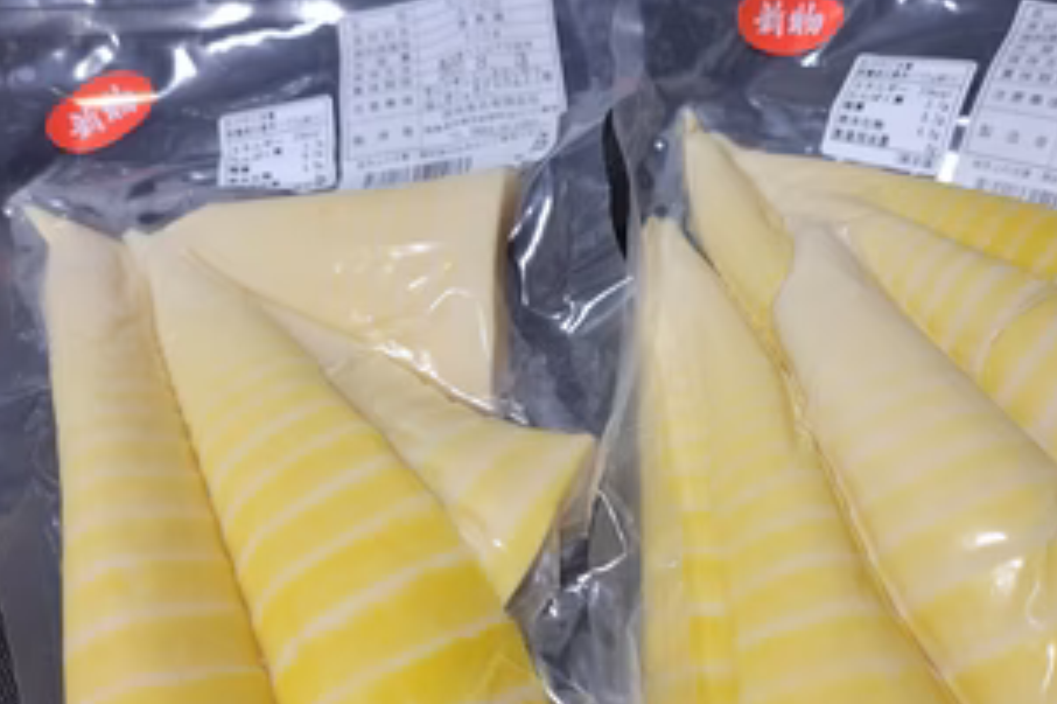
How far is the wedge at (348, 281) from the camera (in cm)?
28.3
